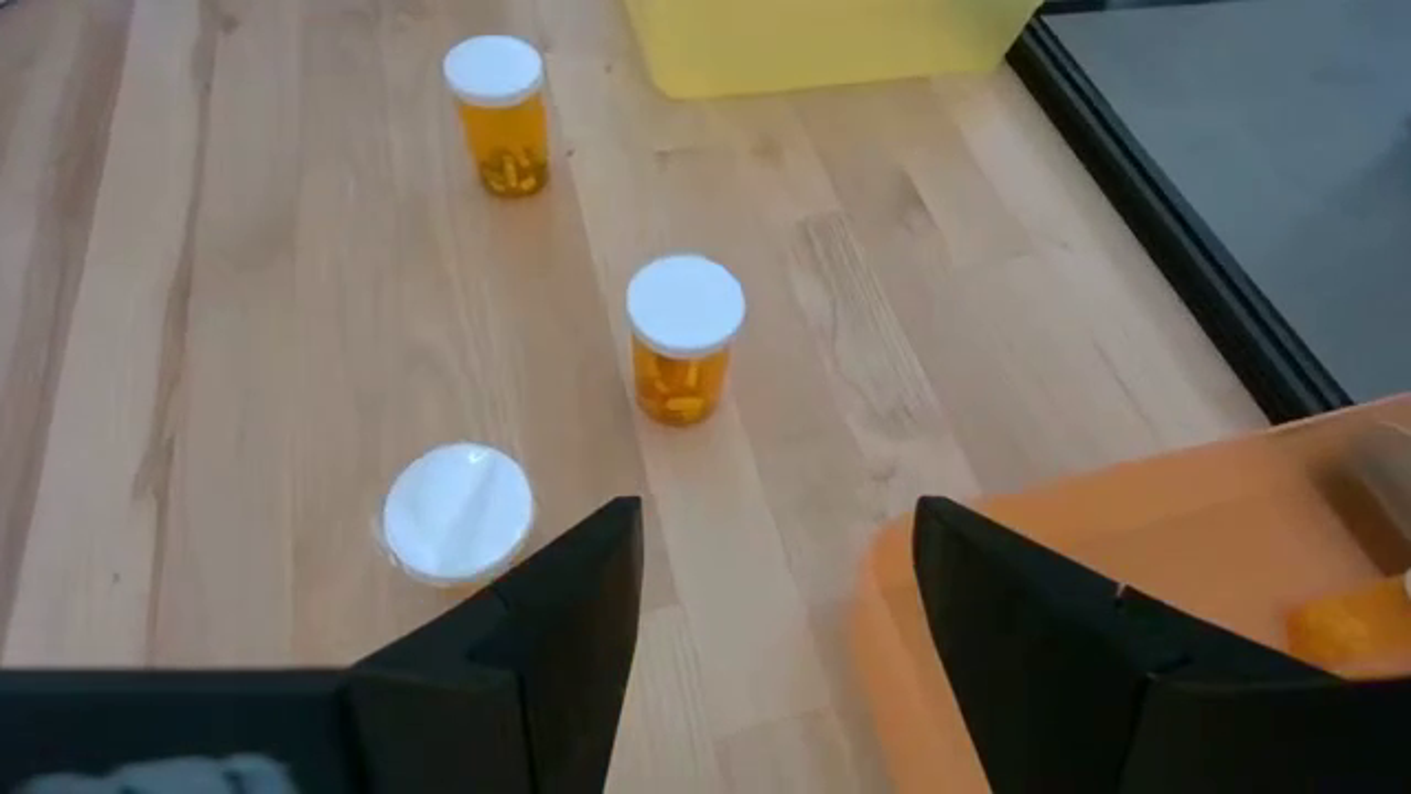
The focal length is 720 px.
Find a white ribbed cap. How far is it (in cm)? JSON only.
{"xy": [457, 508], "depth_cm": 22.0}
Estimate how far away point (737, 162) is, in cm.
40.3
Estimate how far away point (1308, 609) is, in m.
0.285
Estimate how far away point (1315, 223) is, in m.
1.708
